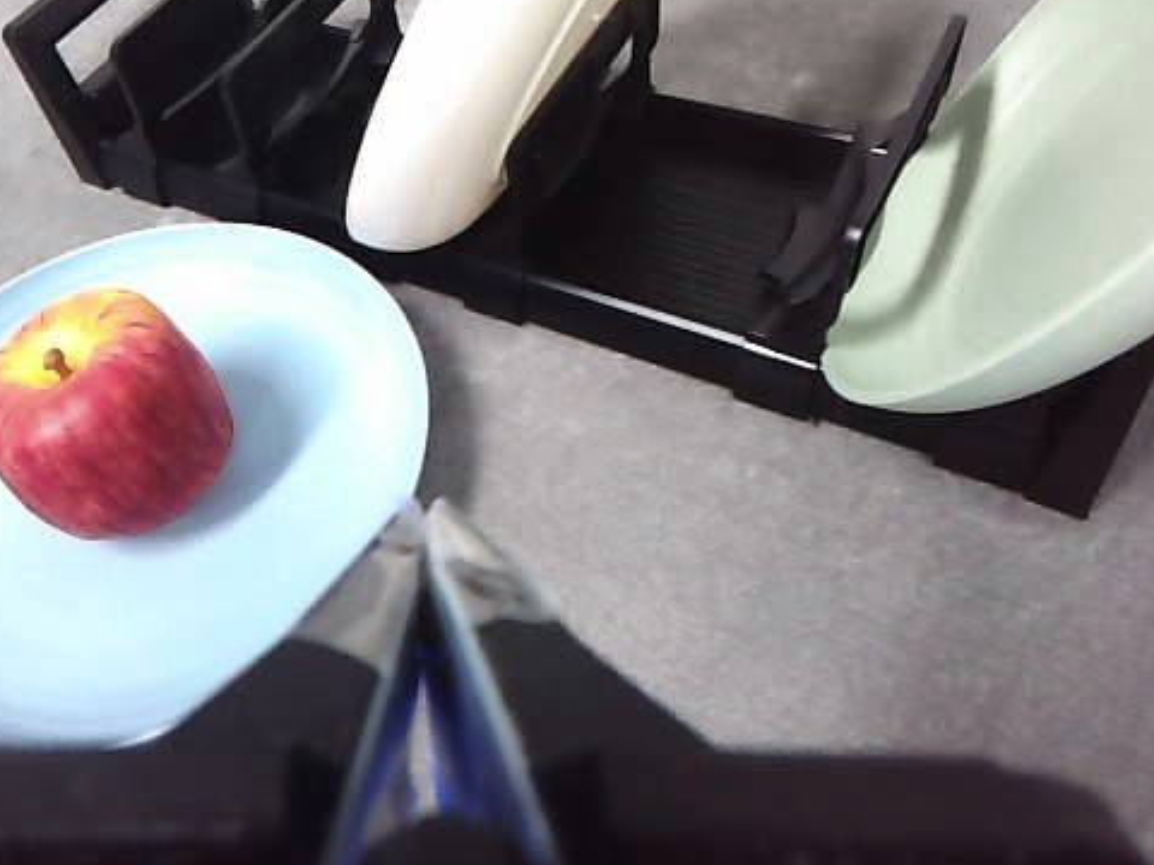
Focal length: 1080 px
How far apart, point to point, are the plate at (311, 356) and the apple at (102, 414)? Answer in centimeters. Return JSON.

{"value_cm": 9.4}

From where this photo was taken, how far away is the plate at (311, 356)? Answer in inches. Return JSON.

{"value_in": 14.9}

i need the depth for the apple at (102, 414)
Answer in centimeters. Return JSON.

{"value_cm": 29.9}

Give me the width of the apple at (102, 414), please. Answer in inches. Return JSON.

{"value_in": 2.9}

